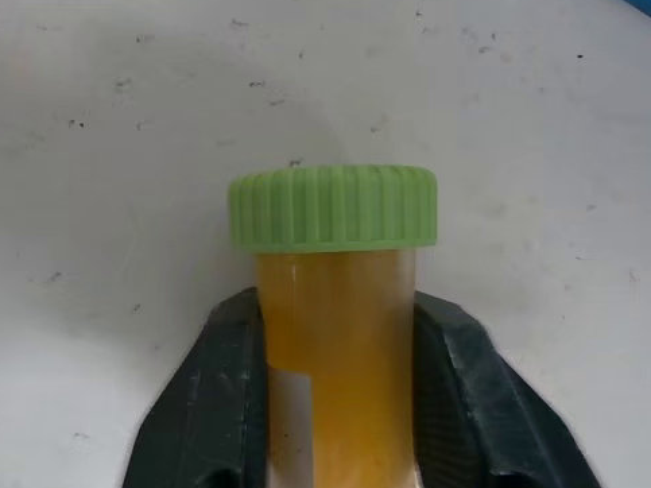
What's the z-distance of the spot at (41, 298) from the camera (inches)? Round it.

4

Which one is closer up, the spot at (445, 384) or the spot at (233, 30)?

spot at (445, 384)

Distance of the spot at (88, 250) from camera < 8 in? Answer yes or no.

Yes.

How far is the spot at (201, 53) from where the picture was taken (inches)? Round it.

4

